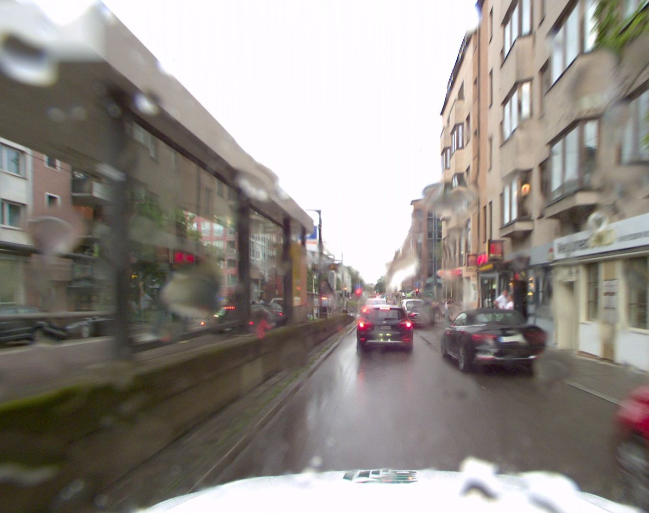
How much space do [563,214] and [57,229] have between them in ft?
100

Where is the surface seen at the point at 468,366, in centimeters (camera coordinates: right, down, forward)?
(318, 240, 934)

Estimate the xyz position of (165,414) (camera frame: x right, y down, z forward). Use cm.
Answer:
(-152, 153, 442)

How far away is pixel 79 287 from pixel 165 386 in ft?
105

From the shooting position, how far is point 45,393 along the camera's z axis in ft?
9.48

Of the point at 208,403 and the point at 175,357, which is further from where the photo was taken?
the point at 208,403

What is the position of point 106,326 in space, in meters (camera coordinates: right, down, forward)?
(-1.76, 0.58, 3.85)

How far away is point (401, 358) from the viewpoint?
1188cm

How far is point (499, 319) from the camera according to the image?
29.5 feet

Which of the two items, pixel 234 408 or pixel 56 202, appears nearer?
pixel 234 408

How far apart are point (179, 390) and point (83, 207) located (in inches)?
1355

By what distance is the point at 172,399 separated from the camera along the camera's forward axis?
182 inches

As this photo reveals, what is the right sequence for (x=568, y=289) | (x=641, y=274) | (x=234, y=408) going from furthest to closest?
(x=568, y=289) > (x=641, y=274) > (x=234, y=408)

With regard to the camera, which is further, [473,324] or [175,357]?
[473,324]

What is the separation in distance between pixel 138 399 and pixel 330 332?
1497 centimetres

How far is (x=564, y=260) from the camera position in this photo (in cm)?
1219

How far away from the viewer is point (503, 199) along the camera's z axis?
17.9 m

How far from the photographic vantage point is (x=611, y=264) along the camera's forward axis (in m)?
9.93

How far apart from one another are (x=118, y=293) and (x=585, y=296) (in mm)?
11561

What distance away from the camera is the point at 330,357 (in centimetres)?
1231

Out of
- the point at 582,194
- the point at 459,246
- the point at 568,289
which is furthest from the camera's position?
the point at 459,246

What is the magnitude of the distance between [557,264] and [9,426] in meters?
13.6

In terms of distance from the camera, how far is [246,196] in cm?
757
